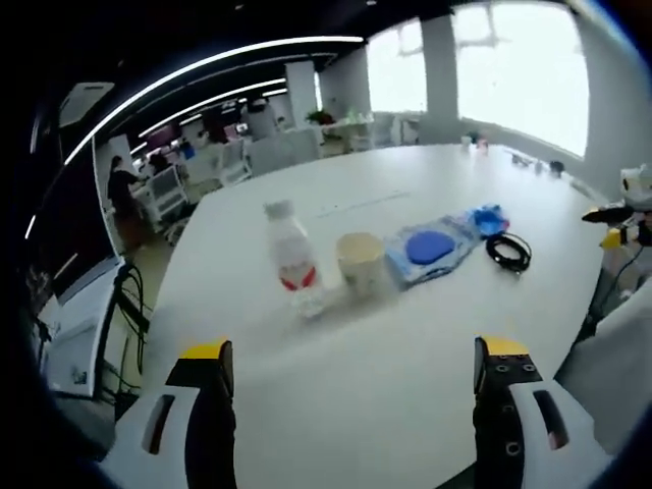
In a depth visualization where nearer surfaces are drawn brighter, which would appear darker, the white strip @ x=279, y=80 or the bottle @ x=290, y=249?
=> The white strip.
Which of the white strip or the bottle @ x=290, y=249 would a ball rolled straight from the camera at constant speed take longer to hit, if aimed at each in turn?
=> The white strip.
